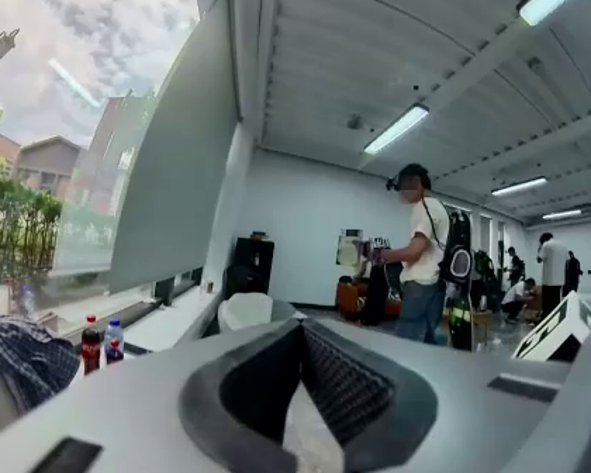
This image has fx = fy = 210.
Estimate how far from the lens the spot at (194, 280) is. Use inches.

about 91.1 inches

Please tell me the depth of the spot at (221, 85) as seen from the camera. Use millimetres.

about 1463 millimetres

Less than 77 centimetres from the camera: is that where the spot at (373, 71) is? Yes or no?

no

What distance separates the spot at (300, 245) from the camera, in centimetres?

about 370.5 centimetres

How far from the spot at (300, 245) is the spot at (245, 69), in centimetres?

about 276.4 centimetres

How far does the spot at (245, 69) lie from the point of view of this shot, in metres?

about 1.668 metres

